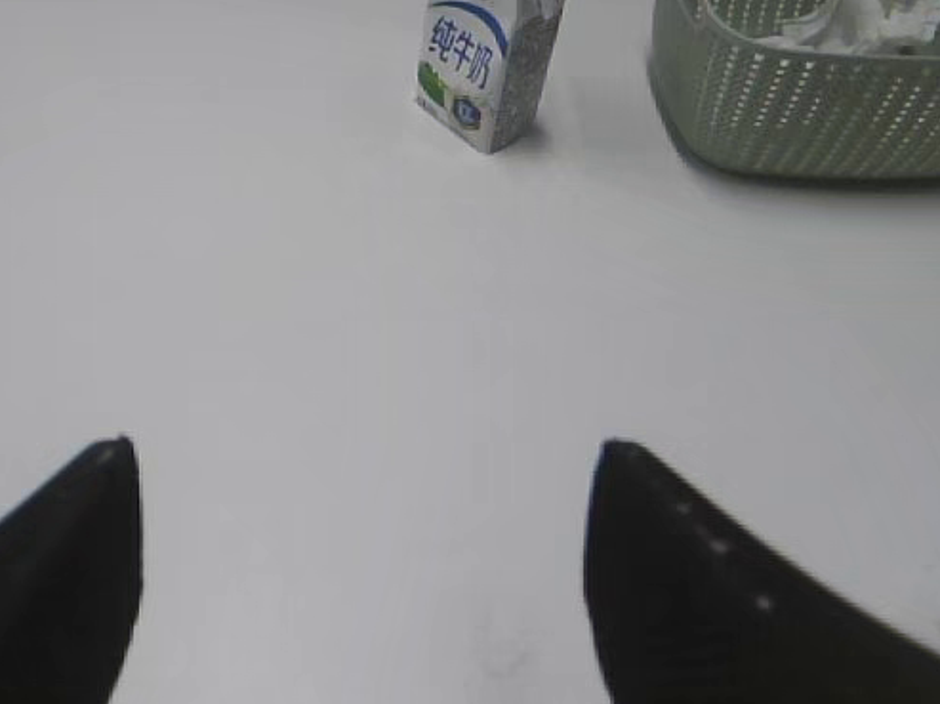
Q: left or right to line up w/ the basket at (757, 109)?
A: Looks like right.
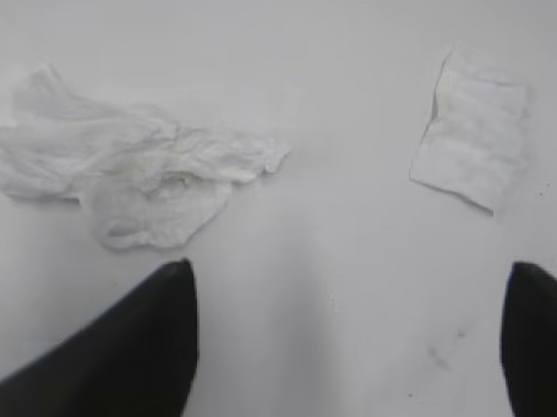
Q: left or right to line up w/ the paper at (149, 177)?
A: Looks like left.
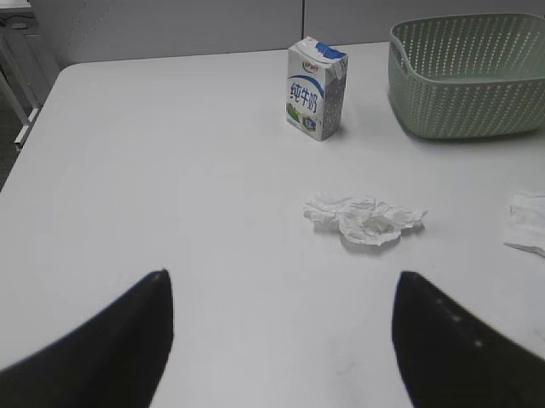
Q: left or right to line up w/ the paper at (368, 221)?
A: Looks like right.
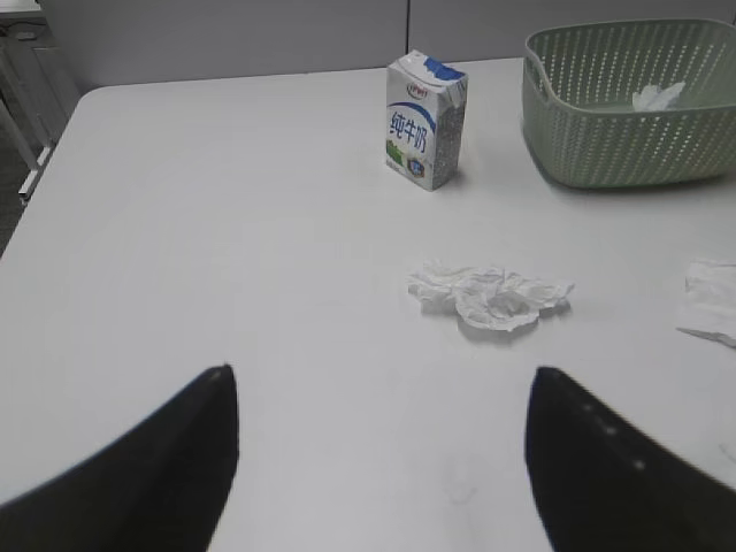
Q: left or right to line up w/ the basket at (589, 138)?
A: Looks like right.
